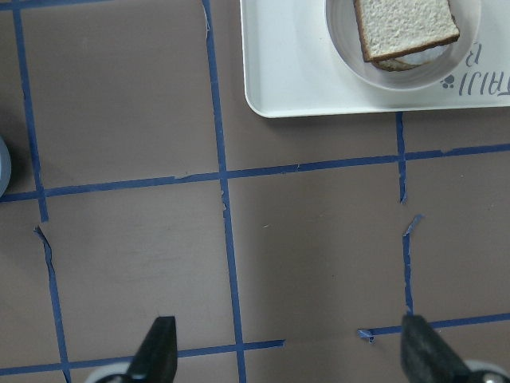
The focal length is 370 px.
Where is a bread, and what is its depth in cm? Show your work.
Location: (407, 24)
Opposite edges: (359, 35), (459, 35)
Size in the image = 459 - 359 = 100 px
Physical size: about 11.3 cm
Depth = focal length * physical size / size in the image = 370 * 11.3 / 100 = 41.8 cm
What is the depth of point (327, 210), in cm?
49.6
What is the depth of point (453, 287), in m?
0.507
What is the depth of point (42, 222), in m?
0.484
